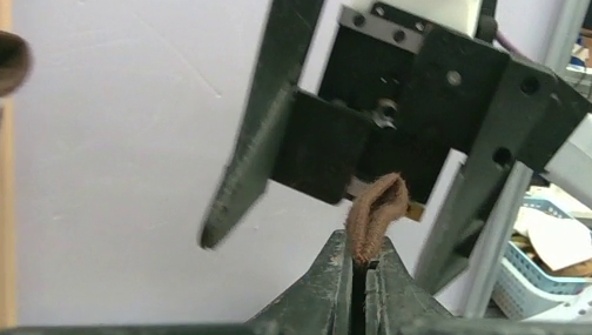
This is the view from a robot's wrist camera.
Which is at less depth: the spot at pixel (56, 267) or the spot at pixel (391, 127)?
the spot at pixel (391, 127)
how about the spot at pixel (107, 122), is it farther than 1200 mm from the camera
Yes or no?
no
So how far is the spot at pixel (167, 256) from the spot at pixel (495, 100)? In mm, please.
560 mm
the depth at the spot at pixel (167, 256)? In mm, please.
687 mm
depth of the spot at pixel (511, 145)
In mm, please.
203 mm
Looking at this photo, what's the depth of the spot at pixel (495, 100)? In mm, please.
207 mm
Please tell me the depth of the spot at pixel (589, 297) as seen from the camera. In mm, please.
416 mm
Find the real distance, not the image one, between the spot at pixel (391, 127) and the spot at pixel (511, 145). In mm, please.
61 mm
